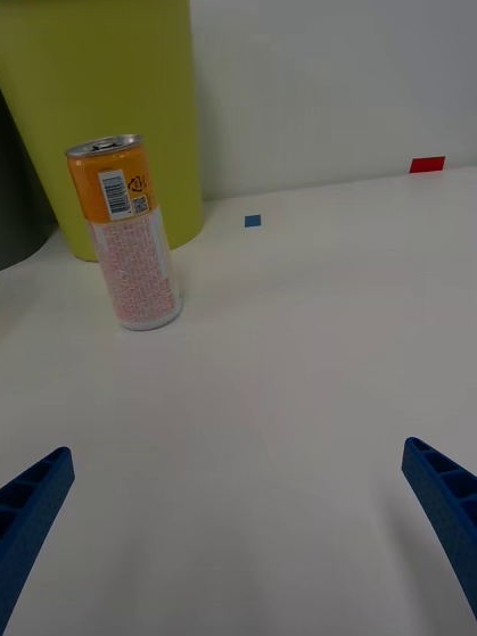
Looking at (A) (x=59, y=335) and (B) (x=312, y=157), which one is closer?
(A) (x=59, y=335)

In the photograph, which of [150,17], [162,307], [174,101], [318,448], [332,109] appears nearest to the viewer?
[318,448]

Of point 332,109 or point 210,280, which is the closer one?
point 210,280

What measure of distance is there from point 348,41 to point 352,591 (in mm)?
558

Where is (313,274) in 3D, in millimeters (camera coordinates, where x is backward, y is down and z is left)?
(-388, -37, -65)

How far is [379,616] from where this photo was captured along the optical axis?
15.6cm

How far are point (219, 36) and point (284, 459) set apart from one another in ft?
1.599

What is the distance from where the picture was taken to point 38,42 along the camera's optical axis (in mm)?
349

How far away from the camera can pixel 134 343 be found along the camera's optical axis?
33.1cm

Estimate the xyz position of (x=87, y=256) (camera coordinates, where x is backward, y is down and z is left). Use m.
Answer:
(-0.476, -0.065, 0.161)

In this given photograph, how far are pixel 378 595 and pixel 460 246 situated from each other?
0.325 metres

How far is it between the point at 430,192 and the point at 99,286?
0.394 metres

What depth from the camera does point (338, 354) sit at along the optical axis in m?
0.288

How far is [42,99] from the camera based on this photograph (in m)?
0.377

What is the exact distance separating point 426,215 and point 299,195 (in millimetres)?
170

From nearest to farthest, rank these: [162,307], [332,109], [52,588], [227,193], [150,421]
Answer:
[52,588] → [150,421] → [162,307] → [332,109] → [227,193]

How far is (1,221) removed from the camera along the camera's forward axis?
1.556ft

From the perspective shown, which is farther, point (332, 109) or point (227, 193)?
point (227, 193)

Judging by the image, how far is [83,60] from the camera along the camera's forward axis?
359 millimetres

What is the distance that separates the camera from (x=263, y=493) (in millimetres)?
206

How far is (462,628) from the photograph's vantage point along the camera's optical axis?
14.9 cm

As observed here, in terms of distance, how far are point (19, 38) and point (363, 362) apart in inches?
14.07

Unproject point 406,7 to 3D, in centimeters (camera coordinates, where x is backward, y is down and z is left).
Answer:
(-50.1, -34.8, -18.9)
